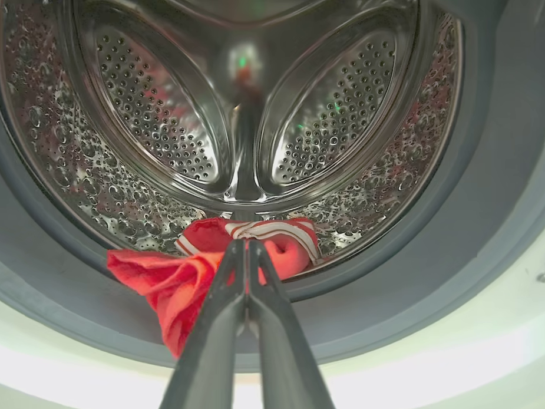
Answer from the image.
what's the gap in depth from the spot at [510, 73] to the spot at [151, 170]
365 mm

Depth of the spot at [19, 250] from the viewer?
164 mm

Which is closer to where the photo was taken from, the spot at [240, 42] or the spot at [443, 369]?
The spot at [443, 369]

Is the distance from the camera to the spot at [167, 104] smaller than the distance from the camera to the spot at [267, 181]? (yes/no)
Yes

If I drew a straight line from the spot at [151, 170] to the spot at [240, 42], how long would it be?
250 mm

